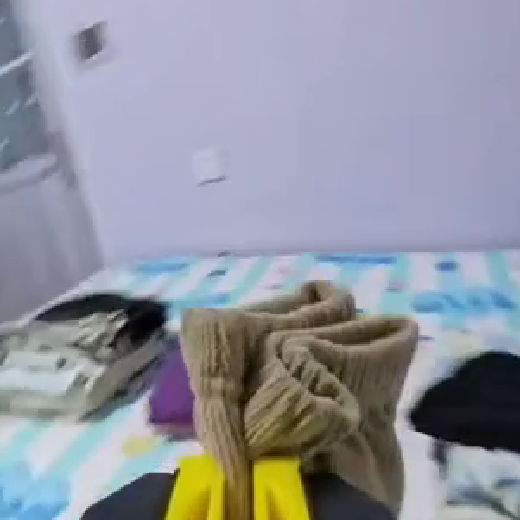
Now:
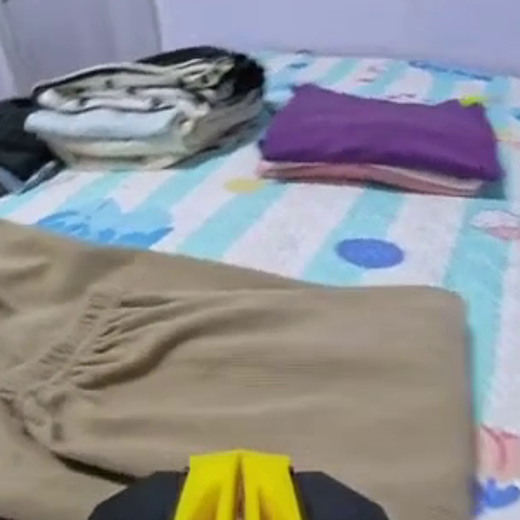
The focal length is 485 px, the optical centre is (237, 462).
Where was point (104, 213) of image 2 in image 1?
[18, 477]
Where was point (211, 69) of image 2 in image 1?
[106, 328]
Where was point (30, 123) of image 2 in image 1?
out of view
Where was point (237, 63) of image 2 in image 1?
[132, 314]
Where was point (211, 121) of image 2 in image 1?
[115, 371]
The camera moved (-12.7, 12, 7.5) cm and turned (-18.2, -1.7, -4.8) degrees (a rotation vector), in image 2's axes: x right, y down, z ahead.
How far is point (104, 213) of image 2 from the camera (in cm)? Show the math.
Match in image 1: (18, 477)
Lens distortion: too large to triangulate
Estimated depth ≈ 61.4 cm
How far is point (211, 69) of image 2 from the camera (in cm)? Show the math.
Match in image 1: (106, 328)
Lens distortion: too large to triangulate
Estimated depth ≈ 59.4 cm
